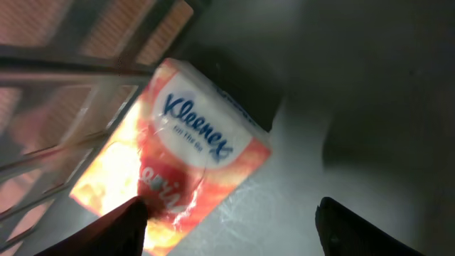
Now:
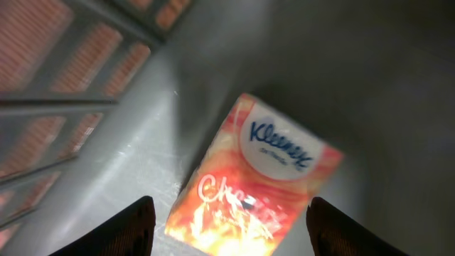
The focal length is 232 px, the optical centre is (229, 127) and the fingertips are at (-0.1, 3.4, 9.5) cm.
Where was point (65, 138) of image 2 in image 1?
[97, 112]
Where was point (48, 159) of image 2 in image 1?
[79, 135]
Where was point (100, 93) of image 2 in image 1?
[137, 62]
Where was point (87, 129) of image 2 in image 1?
[122, 104]
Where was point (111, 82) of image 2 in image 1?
[149, 48]
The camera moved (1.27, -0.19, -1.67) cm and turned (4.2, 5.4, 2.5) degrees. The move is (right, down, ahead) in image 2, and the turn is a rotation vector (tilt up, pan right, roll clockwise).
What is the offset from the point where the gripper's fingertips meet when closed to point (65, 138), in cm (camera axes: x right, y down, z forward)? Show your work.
In image 1: (97, 112)
Lens distortion: small
With the camera's turn undone = (97, 112) rotated by (-4.2, -5.4, -2.5) degrees = (66, 135)
Shift in y = 135 − 138 = -3 px, too small to triangulate
Depth by eye ≈ 9.9 cm
Right of the camera = (x − centre x) × depth ÷ focal length = (65 − 229) × 9.9 ÷ 232 = -7.0 cm
Down from the camera = (y − centre y) × depth ÷ focal length = (138 − 127) × 9.9 ÷ 232 = 0.5 cm
Offset = (right, down, depth) − fingertips = (-7.0, 0.5, 9.9) − (-0.1, 3.4, 9.5) = (-6.9, -2.9, 0.4) cm
Between the fingers? no
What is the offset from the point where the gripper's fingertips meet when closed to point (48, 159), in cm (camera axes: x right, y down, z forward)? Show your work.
In image 1: (79, 135)
Lens distortion: small
With the camera's turn undone = (79, 135) rotated by (-4.2, -5.4, -2.5) degrees = (46, 161)
Shift in x = 46 − 48 = -2 px, too small to triangulate
Depth by eye ≈ 9.9 cm
Right of the camera = (x − centre x) × depth ÷ focal length = (48 − 229) × 9.9 ÷ 232 = -7.7 cm
Down from the camera = (y − centre y) × depth ÷ focal length = (159 − 127) × 9.9 ÷ 232 = 1.4 cm
Offset = (right, down, depth) − fingertips = (-7.7, 1.4, 9.9) − (-0.1, 3.4, 9.5) = (-7.6, -2.0, 0.4) cm
Between the fingers? no
